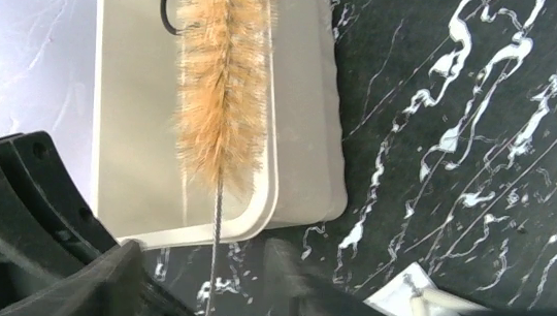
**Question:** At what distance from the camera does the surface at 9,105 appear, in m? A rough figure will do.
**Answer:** 0.56

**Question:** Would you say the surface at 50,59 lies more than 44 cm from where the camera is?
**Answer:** Yes

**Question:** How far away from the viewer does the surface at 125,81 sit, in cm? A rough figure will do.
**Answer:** 45

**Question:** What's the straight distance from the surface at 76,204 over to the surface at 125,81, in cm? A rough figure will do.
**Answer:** 30

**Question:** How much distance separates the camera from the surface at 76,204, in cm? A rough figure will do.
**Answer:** 17

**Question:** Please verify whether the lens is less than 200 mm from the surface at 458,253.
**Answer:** No

